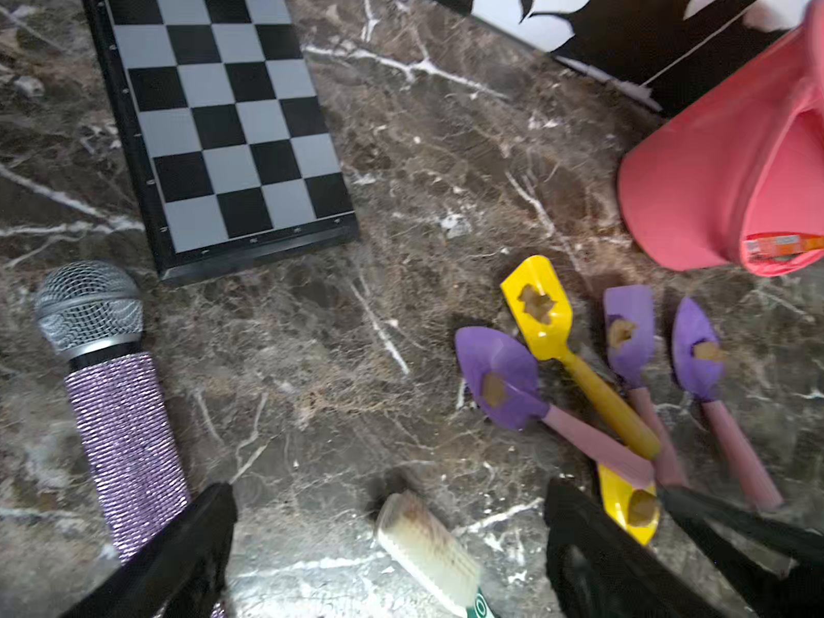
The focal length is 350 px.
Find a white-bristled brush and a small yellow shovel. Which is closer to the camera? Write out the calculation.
White-bristled brush: at (415, 537), depth ≈ 25.3 cm
Small yellow shovel: at (532, 288), depth ≈ 33.6 cm
Depths: 25.3 < 33.6
Closer to the camera: white-bristled brush
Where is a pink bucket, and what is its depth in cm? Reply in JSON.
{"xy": [769, 161], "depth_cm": 27.0}
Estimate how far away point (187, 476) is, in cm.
23.0
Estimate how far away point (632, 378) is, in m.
0.364
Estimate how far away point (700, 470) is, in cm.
38.4
